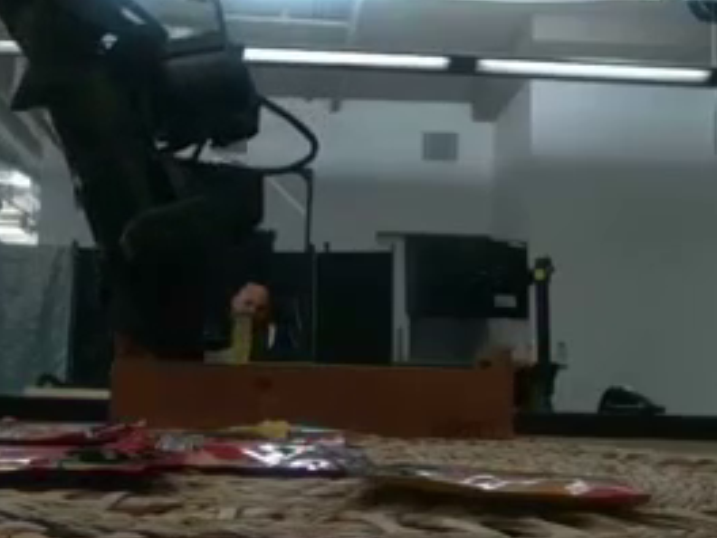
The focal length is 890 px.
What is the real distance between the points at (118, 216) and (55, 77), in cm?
9.4
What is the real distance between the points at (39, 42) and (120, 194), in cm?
11.0
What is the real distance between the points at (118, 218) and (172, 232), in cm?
7.7
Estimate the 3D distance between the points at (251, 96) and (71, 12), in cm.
12.9
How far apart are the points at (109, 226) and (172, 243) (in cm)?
8.2
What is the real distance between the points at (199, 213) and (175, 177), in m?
0.079
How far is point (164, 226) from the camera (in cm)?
47.0
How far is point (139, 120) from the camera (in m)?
0.554
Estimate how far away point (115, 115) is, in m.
0.542
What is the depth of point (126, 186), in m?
0.536
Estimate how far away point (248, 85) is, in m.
0.592
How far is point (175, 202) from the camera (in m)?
0.475
